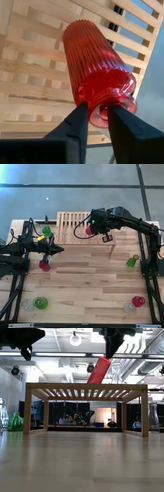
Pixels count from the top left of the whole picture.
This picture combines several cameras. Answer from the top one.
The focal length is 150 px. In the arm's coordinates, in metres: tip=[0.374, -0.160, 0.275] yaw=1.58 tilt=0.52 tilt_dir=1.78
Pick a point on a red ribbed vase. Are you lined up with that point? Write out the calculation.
Red ribbed vase: at (94, 68)
Where the gripper would land: (51, 77)
Gap right in the image ≈ 0.001 m
Gap up in the image ≈ 0.028 m
Image right, in the arm's axes = (cos(yaw), sin(yaw)) = (cos(1.58), sin(1.58)) = (-0.009, 1.000)
Image up, in the arm's axes = (-sin(yaw), cos(yaw)) = (-1.000, -0.009)
Move = gap right · image right + gap up · image up = 0.001 · (-0.009, 1.000) + 0.028 · (-1.000, -0.009) = (-0.028, 0.001) m
Target = tip + move = (0.374, -0.160) + (-0.028, 0.001) = (0.346, -0.159) m
Distance to move = √((-0.028)² + 0.001²) = 0.028 m
Lined up (within 0.02 m)? 0.028 ≥ 0.02, so no
